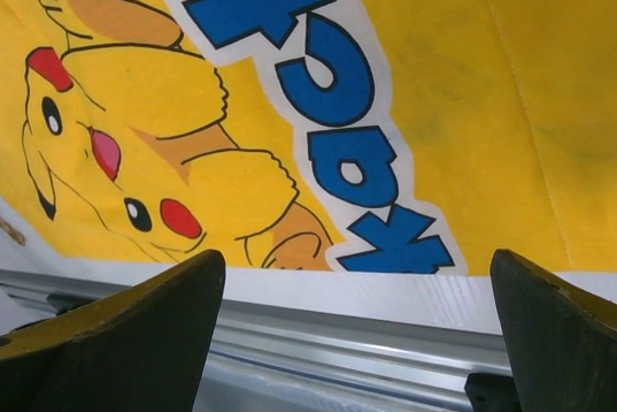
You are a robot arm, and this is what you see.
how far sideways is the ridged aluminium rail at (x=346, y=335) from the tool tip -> left by 0.012 m
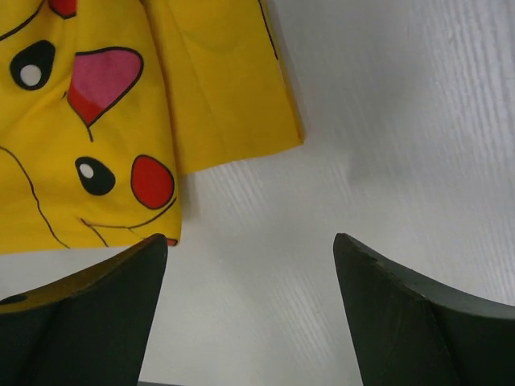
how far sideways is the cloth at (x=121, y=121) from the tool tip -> left by 0.074 m
